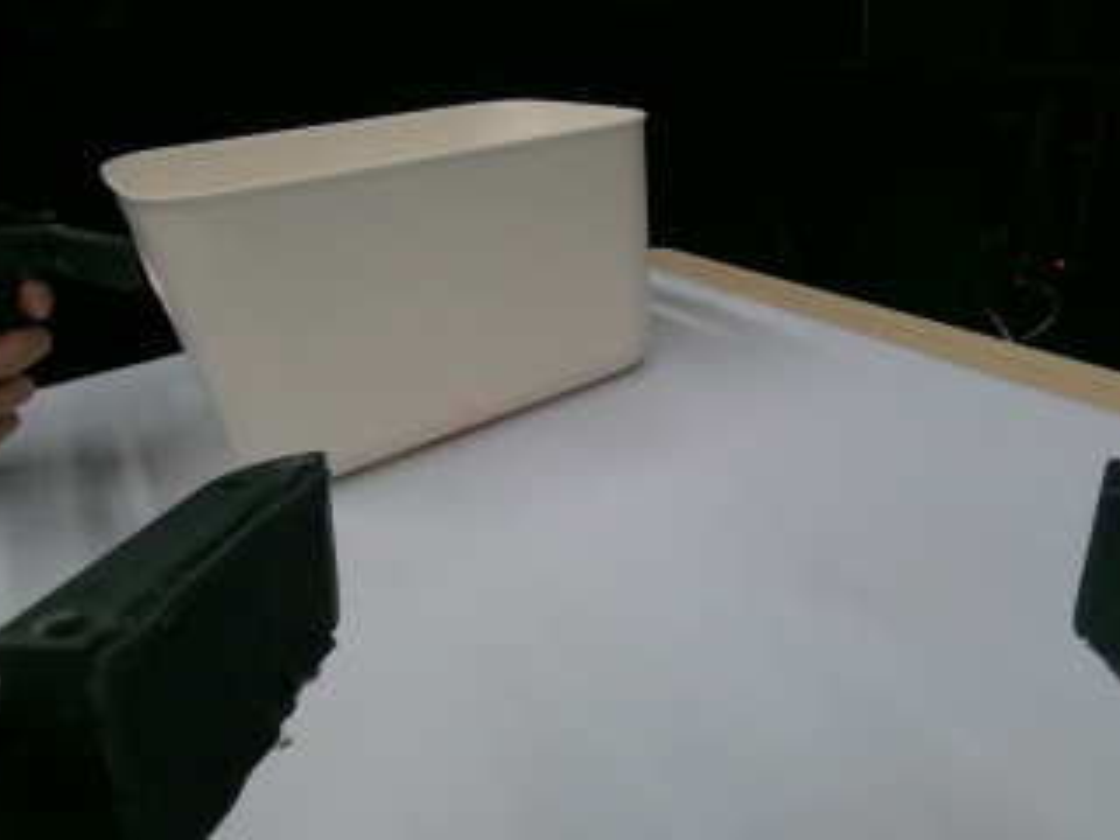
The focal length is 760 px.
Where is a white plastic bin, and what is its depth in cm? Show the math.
Location: (397, 257)
Opposite edges: (174, 322), (645, 254)
Apparent span = √((645 − 174)² + (322 − 254)²) = 476 px
Actual span ≈ 23.7 cm
Distance from the camera = focal length × actual span / apparent span = 760 × 23.7 / 476 = 37.8 cm
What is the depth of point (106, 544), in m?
0.357
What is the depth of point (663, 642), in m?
0.267
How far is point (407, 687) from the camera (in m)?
0.261
